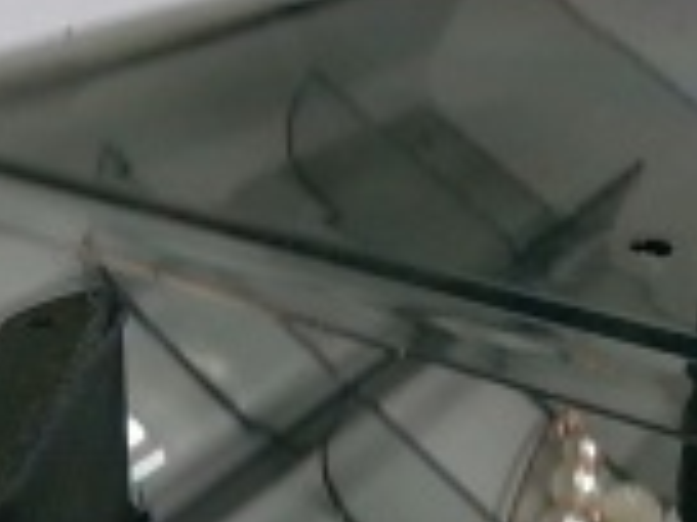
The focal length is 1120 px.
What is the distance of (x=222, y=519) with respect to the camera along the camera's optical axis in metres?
0.181

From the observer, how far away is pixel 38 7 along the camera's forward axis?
10.24 inches

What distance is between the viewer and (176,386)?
0.645ft

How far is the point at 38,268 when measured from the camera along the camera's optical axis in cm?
20.2

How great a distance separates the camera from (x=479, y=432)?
0.219 meters

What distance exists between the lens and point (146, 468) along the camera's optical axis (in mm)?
182

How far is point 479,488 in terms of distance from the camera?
8.25 inches

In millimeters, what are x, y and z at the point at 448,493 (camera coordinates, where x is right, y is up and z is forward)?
(18, -43, 205)

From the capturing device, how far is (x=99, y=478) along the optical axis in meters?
0.091

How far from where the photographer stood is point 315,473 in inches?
7.68

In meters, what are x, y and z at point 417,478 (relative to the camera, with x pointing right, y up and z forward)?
(0.013, -0.040, 0.205)
